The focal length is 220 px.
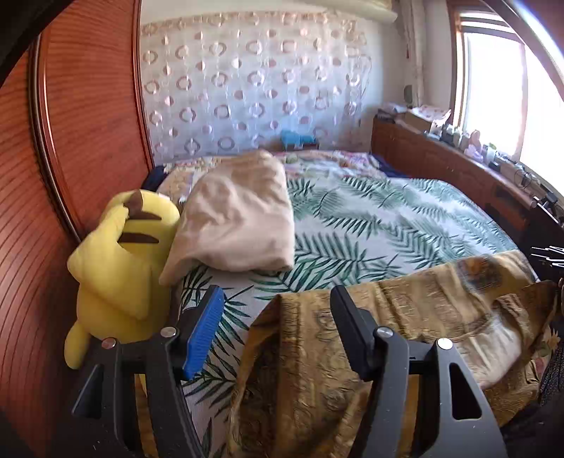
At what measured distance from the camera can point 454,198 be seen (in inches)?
15.75

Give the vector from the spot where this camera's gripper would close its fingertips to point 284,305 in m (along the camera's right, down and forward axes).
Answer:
(0.007, 0.019, 0.038)

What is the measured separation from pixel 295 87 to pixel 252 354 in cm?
205.3

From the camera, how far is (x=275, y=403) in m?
0.131

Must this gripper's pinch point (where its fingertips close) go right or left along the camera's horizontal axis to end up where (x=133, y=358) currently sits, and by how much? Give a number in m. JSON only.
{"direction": "left", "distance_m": 0.053}

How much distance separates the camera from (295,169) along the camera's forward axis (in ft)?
3.773

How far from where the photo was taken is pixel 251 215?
0.926 ft

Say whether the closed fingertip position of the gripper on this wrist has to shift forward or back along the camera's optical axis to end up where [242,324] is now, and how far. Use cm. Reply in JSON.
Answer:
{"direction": "forward", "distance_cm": 6.3}

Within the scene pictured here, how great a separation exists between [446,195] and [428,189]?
0.190 ft

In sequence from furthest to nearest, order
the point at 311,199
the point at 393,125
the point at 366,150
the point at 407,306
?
the point at 366,150 → the point at 393,125 → the point at 311,199 → the point at 407,306

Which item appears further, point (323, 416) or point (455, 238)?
point (455, 238)

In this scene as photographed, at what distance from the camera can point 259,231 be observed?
0.255m

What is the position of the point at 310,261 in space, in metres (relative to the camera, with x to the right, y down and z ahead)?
(0.041, 0.028, 0.256)

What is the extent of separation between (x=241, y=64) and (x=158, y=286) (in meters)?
1.877

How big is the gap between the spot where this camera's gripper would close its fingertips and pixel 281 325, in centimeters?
4.4

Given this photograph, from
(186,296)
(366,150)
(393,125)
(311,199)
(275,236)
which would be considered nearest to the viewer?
(186,296)

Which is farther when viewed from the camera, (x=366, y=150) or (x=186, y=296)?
(x=366, y=150)

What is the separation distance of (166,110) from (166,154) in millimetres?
428

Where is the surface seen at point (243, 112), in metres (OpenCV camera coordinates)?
(-0.288, -1.098, 1.677)

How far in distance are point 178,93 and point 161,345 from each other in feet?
6.645

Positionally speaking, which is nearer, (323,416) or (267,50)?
(323,416)

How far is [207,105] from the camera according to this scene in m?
1.562

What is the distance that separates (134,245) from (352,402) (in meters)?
0.433

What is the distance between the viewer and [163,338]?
68 millimetres

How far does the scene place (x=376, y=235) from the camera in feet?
0.956

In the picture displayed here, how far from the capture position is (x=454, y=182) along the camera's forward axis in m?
1.138

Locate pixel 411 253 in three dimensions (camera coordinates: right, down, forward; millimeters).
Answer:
(188, 22, 262)
